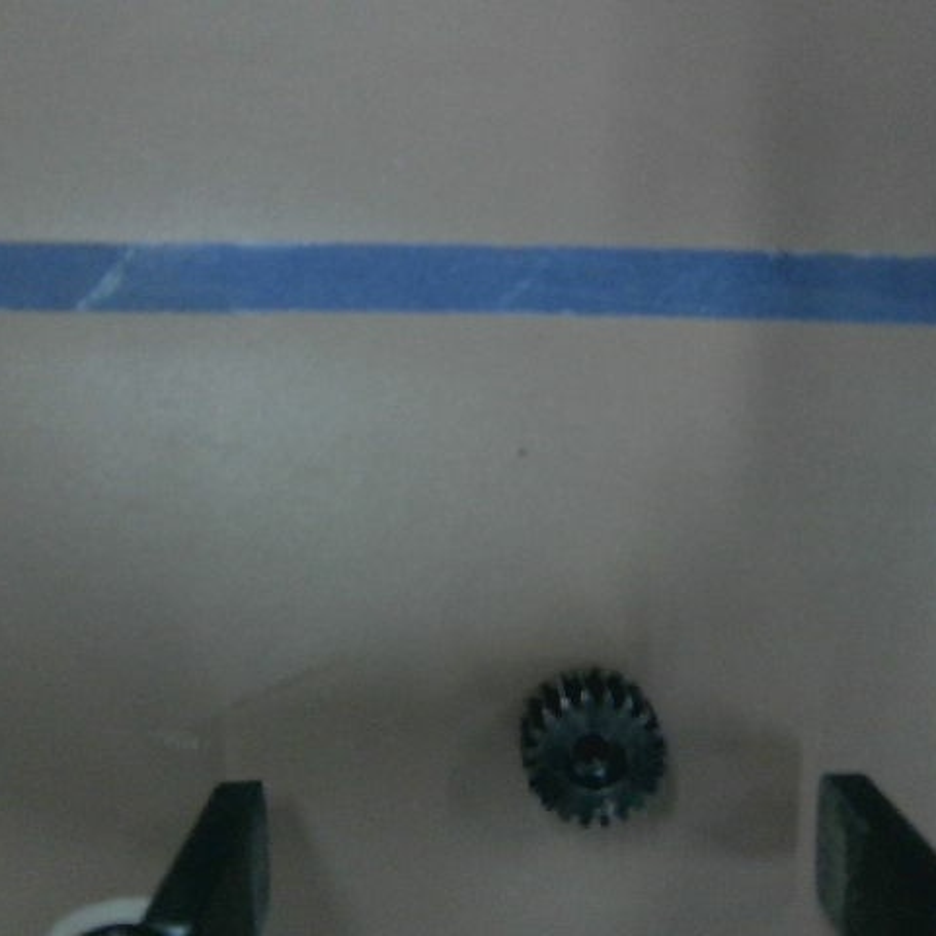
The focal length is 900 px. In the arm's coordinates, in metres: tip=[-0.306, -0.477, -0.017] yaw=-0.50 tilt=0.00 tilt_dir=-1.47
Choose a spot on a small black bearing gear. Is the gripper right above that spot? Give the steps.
Small black bearing gear: at (593, 745)
Spot straight below the gripper: (535, 795)
Error right in the picture ~ 0.008 m
Error up in the picture ~ 0.017 m
Picture right, in the arm's axes = (cos(yaw), sin(yaw)) = (cos(-0.50), sin(-0.50)) = (0.878, -0.479)
Picture up, in the arm's axes = (-sin(yaw), cos(yaw)) = (0.479, 0.878)
Move = error right * picture right + error up * picture up = 0.008 * (0.878, -0.479) + 0.017 * (0.479, 0.878) = (0.015, 0.011) m
New position = tip + move = (-0.306, -0.477) + (0.015, 0.011) = (-0.291, -0.466) m
Length of the move = sqrt(0.015**2 + 0.011**2) = 0.019 m
Lined up (within 0.02 m)? 0.019 < 0.02, so yes
